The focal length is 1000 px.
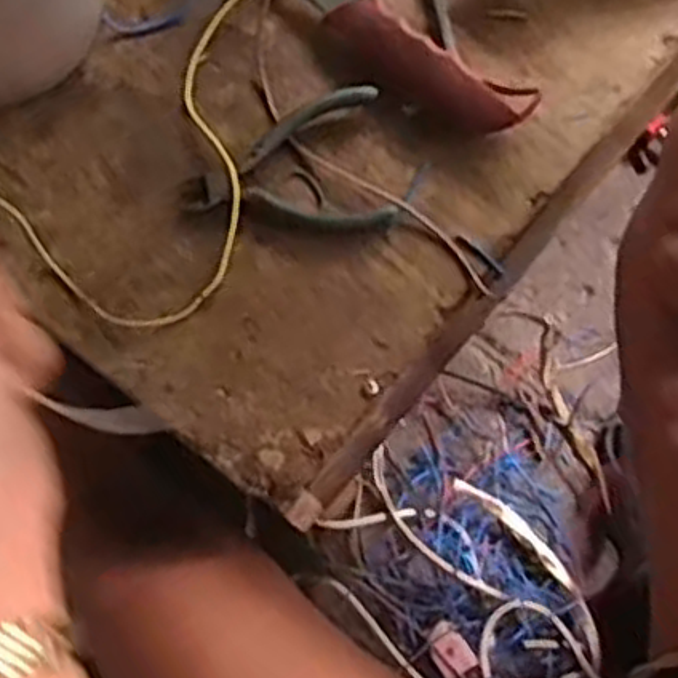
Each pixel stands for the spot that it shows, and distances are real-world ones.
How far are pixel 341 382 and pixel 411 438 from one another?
0.324m

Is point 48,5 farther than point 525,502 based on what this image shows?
No

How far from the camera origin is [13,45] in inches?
20.48

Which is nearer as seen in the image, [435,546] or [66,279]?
[66,279]

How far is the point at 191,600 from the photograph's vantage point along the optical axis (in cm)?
58.2

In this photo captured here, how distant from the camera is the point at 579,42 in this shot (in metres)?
0.559

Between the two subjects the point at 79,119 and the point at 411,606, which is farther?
the point at 411,606

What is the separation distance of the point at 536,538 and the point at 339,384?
347 millimetres

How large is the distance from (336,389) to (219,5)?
230mm

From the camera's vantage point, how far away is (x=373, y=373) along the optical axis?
0.507m

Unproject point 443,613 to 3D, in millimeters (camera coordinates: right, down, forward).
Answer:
(82, 215, 768)

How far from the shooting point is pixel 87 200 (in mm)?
546

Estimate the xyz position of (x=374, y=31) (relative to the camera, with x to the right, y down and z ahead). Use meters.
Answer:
(0.020, -0.164, 0.549)

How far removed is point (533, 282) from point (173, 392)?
44.2 centimetres

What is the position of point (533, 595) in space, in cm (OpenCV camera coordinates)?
(15.2, 20.1, 76.4)

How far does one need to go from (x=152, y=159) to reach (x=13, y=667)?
31.7 centimetres

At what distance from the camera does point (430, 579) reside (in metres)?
0.778

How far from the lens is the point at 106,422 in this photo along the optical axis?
1.314ft

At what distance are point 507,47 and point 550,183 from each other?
0.086 m

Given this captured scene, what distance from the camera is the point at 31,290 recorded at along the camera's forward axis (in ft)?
1.742

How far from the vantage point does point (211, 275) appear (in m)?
0.528
